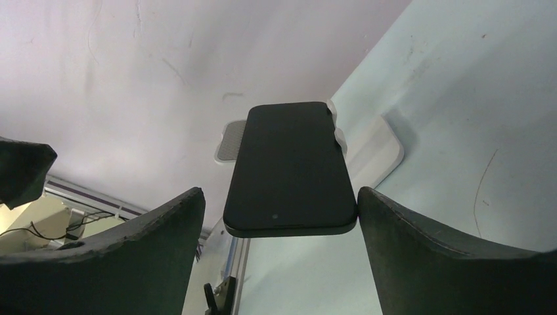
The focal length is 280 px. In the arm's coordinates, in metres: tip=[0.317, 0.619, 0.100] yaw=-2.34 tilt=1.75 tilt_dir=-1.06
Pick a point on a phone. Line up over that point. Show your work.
Phone: at (291, 199)
Where the gripper would land: (280, 192)
Error right in the picture ≈ 0.002 m
Error up in the picture ≈ -0.005 m
Picture right, in the arm's axes = (cos(yaw), sin(yaw)) = (cos(-2.34), sin(-2.34)) = (-0.696, -0.718)
Picture up, in the arm's axes = (-sin(yaw), cos(yaw)) = (0.718, -0.696)
Move = error right × picture right + error up × picture up = 0.002 × (-0.696, -0.718) + (-0.005) × (0.718, -0.696) = (-0.005, 0.002) m
Target = tip + move = (0.317, 0.619) + (-0.005, 0.002) = (0.312, 0.621) m
Distance to move = √((-0.005)² + 0.002²) = 0.005 m
Lined up to begin with (within 0.02 m)? 0.005 < 0.02, so yes
